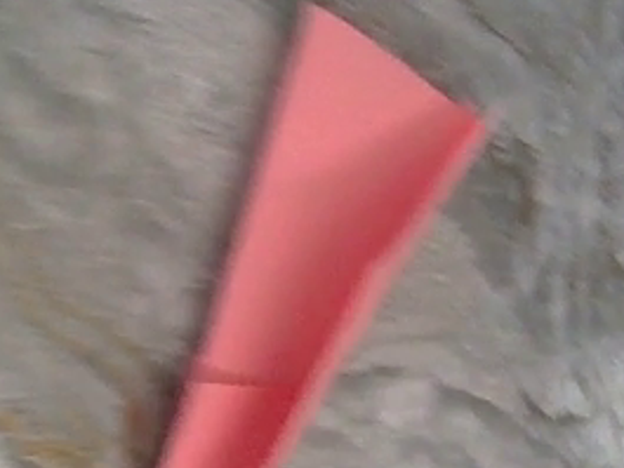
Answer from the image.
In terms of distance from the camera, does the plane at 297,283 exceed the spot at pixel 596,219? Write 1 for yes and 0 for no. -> 0
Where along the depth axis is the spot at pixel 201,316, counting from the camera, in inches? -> Estimated at 9.4 inches.
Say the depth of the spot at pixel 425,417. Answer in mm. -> The spot at pixel 425,417 sits about 287 millimeters away.
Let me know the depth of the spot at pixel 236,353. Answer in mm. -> Depth: 243 millimeters.
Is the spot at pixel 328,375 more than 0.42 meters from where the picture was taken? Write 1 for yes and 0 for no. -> 0
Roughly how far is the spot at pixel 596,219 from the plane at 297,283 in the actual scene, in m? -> The distance is about 0.142 meters.
